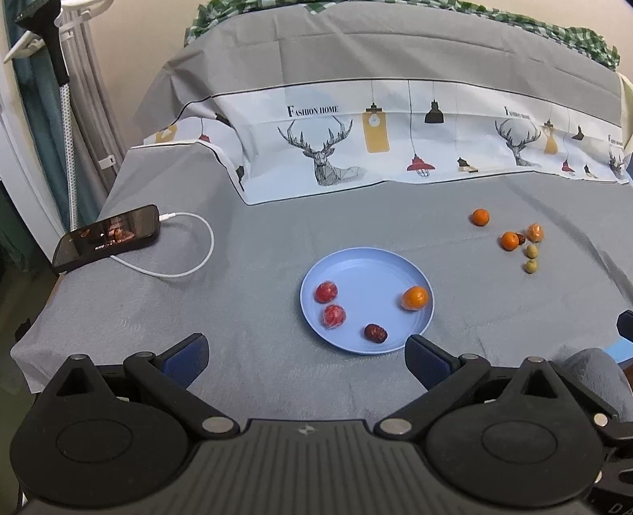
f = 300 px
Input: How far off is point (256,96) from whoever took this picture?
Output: approximately 25.8 in
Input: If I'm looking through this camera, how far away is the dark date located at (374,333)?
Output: approximately 15.8 in
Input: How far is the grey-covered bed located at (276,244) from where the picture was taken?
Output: approximately 22.0 in
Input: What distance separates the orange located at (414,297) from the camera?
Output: approximately 16.6 in
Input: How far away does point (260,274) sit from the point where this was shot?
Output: approximately 19.7 in
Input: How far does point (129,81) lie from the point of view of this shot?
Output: approximately 29.4 in
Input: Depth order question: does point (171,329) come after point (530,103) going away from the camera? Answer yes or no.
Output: no
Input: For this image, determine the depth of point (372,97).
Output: approximately 27.0 in
